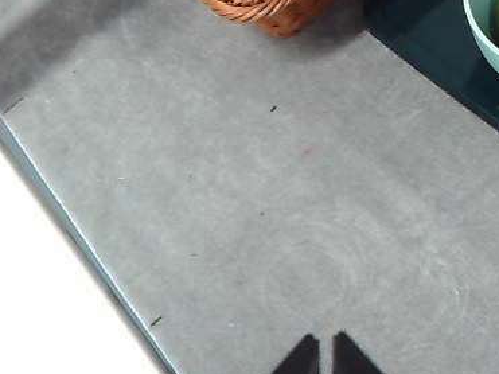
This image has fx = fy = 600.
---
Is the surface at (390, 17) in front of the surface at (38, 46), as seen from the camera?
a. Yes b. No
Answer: a
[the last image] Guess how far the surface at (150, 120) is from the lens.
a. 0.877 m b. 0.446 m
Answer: b
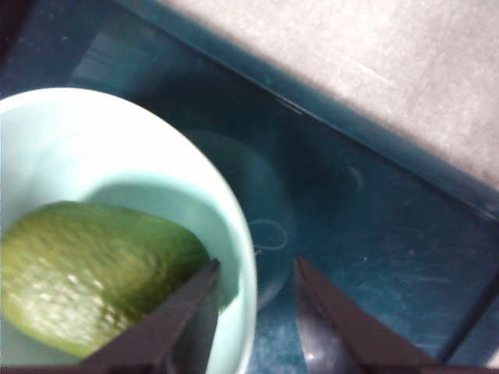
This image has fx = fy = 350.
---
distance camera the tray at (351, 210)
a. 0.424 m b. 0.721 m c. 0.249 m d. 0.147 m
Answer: d
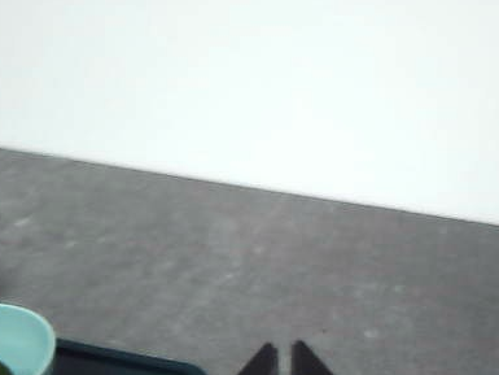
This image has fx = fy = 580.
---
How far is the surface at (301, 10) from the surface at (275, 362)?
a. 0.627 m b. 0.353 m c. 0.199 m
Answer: a
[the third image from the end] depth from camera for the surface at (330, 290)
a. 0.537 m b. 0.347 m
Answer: b
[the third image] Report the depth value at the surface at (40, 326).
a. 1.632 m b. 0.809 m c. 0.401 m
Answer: c
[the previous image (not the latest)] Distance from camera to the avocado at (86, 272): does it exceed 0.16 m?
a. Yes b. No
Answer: b
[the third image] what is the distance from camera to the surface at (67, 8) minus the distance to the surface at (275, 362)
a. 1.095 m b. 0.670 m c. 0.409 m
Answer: b
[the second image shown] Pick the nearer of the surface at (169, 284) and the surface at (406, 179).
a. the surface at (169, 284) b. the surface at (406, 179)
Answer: a
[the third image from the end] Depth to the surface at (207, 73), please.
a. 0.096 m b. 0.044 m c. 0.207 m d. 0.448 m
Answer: d
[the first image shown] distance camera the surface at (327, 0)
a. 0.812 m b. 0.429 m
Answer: b
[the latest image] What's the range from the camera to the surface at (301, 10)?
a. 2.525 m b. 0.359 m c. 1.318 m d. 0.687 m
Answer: d
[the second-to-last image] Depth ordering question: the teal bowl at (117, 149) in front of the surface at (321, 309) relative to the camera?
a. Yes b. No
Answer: b
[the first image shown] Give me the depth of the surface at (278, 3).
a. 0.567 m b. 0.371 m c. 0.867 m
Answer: b
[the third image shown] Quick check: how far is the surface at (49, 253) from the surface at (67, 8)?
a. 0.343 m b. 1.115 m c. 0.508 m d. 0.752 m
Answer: a
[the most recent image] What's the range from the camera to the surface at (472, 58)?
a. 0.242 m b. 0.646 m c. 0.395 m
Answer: b
